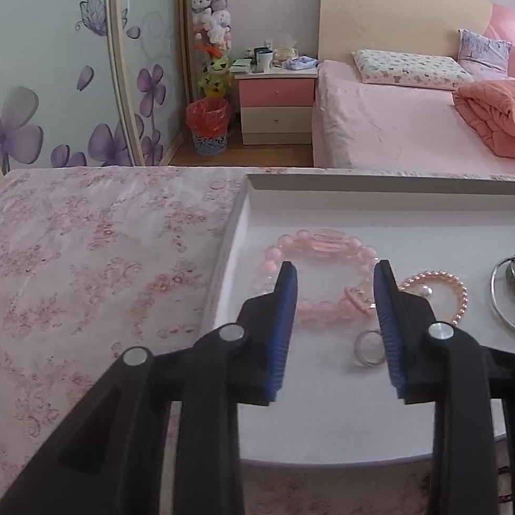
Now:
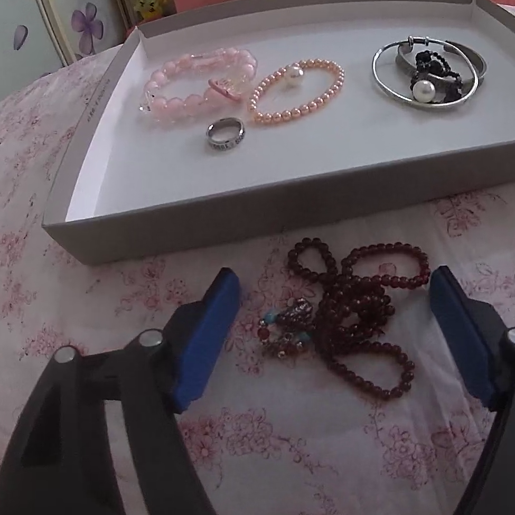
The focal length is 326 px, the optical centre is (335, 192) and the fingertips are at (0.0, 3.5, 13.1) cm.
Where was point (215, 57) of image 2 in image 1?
[336, 245]
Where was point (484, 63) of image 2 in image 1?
out of view
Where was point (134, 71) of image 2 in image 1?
[241, 231]
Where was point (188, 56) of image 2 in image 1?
[306, 234]
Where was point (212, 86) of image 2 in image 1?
[347, 297]
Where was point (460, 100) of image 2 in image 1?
out of view
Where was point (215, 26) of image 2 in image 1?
[327, 195]
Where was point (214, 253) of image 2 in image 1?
[357, 475]
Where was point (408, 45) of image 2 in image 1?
out of view
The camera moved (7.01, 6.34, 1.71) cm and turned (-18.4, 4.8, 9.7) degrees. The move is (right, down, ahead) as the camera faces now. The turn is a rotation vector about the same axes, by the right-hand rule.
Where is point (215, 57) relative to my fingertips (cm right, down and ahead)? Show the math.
In image 1: (336, 245)
Lens distortion: too large to triangulate
Depth by eye ≈ 21.0 cm
Right of the camera ≈ -8.7 cm
Down from the camera ≈ -9.7 cm
Offset = (right, down, depth) − fingertips = (-8.7, -9.7, 21.0) − (0.0, 3.5, 13.1) = (-8.7, -13.2, 7.9) cm
Between the fingers? no
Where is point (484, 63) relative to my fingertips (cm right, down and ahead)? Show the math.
In image 1: out of view, so can't triangulate
Depth by eye ≈ 20.6 cm
Right of the camera ≈ 10.8 cm
Down from the camera ≈ -9.4 cm
Offset = (right, down, depth) − fingertips = (10.8, -9.4, 20.6) − (0.0, 3.5, 13.1) = (10.8, -12.9, 7.5) cm
Between the fingers? no
